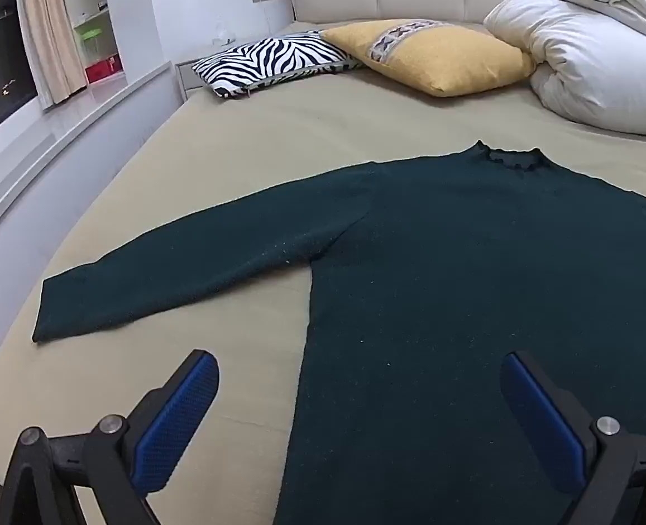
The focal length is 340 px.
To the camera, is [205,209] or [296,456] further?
[205,209]

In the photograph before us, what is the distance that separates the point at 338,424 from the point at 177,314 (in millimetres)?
172

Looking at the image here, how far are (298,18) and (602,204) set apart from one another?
1699 mm

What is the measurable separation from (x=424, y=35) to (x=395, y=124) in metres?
0.276

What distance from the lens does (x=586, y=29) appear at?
1.281 feet

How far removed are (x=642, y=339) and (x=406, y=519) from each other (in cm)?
25.8

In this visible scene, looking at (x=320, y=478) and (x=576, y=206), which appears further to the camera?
(x=576, y=206)

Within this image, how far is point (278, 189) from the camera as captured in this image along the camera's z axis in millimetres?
388

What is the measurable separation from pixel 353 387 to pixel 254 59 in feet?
2.322

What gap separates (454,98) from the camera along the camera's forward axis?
57.6 cm

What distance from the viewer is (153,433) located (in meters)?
0.069

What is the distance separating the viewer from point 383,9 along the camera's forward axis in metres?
1.299

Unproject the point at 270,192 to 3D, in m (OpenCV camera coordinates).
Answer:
(-0.062, -0.080, 0.387)

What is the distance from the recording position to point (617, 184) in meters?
0.359

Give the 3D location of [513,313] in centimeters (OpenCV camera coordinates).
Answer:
(15.5, 4.4, 24.7)

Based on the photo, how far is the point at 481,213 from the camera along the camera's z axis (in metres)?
0.333

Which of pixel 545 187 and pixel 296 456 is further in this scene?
pixel 545 187

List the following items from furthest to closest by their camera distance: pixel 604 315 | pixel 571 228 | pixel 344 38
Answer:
pixel 344 38 > pixel 571 228 > pixel 604 315

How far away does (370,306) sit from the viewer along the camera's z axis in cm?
27.0

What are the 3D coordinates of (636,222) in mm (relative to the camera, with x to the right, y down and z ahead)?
(401, -49, 298)

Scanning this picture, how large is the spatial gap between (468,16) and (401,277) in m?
1.673

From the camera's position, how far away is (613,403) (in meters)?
0.174

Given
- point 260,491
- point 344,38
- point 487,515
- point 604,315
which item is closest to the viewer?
point 487,515
